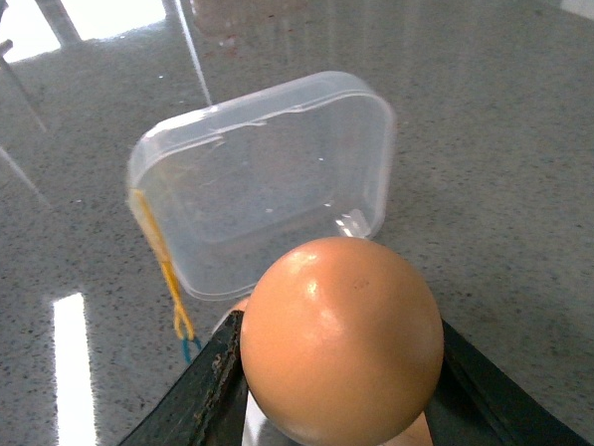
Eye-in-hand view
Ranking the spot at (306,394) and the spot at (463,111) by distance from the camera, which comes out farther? spot at (463,111)
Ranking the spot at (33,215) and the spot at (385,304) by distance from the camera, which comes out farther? spot at (33,215)
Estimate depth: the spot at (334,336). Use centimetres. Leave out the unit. 6.8
